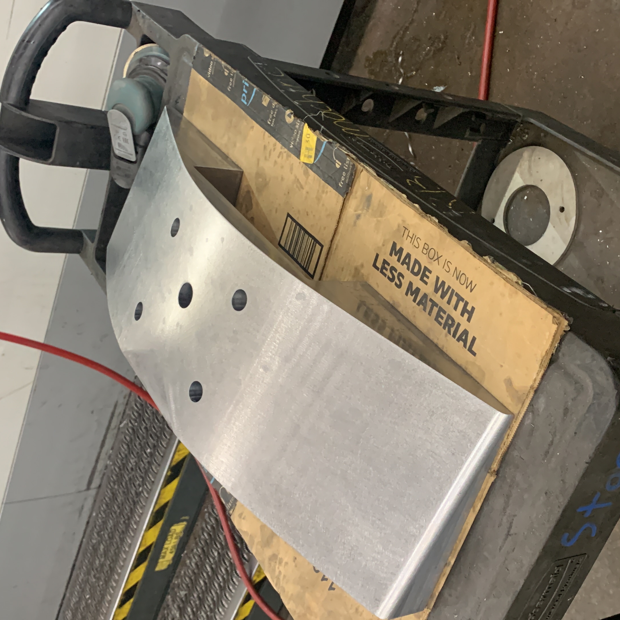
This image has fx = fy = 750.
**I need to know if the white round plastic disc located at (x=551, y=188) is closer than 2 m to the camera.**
Yes

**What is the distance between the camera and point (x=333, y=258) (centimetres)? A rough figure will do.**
Depth: 88 cm.

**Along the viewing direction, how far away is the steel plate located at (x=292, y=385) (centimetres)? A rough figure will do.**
Roughly 78 cm.

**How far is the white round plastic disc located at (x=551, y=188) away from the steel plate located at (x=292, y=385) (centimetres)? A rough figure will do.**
About 86 cm.

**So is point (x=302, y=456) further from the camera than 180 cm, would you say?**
No

